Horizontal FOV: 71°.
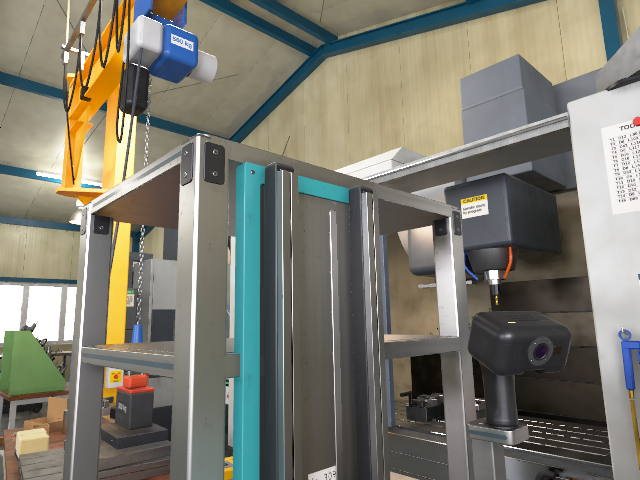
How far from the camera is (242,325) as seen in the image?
0.470m

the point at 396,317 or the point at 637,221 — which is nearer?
the point at 637,221

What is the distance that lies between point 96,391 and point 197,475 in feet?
1.173

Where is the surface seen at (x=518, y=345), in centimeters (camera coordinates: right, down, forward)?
(25.9, 13.8, 58.8)

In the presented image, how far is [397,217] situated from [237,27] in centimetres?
694.5

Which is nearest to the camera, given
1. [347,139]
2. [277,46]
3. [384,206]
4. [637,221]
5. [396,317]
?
[384,206]

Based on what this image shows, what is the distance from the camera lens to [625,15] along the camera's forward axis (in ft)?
13.875

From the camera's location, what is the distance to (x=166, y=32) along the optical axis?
229.1 cm

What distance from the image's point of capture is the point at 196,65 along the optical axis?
238.6 cm

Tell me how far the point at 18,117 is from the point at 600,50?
8448mm

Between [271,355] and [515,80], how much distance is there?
247.3cm

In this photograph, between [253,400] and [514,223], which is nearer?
[253,400]

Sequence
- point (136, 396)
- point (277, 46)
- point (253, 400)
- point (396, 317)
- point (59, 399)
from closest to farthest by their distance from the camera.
point (253, 400) → point (136, 396) → point (59, 399) → point (396, 317) → point (277, 46)

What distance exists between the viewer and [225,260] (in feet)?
1.546

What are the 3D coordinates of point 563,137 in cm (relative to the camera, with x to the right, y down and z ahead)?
(95.6, -40.3, 177.2)

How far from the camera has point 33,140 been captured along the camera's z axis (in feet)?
26.906

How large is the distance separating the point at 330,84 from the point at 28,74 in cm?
460.2

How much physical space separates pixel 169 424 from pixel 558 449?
371.5 centimetres

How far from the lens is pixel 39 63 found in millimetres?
6697

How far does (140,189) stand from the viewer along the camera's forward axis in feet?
1.945

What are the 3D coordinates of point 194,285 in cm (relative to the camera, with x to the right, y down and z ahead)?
(-12.4, 4.5, 44.4)

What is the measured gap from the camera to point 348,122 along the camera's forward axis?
680.6cm

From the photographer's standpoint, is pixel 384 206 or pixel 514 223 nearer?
pixel 384 206
